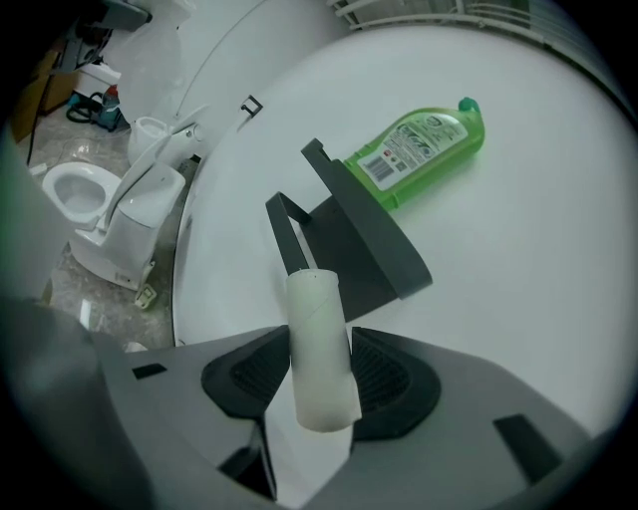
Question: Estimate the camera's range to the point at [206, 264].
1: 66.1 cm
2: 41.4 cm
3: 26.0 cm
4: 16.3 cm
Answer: 2

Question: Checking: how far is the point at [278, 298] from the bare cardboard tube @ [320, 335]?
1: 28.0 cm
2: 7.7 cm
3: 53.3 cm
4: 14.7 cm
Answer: 4

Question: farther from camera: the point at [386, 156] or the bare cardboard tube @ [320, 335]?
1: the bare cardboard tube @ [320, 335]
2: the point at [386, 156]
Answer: 2

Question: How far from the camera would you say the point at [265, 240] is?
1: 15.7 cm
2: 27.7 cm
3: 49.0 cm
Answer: 2

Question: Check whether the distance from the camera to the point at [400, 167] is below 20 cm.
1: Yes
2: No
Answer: 1

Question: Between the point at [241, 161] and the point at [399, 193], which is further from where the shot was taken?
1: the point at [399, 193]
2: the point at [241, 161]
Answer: 2

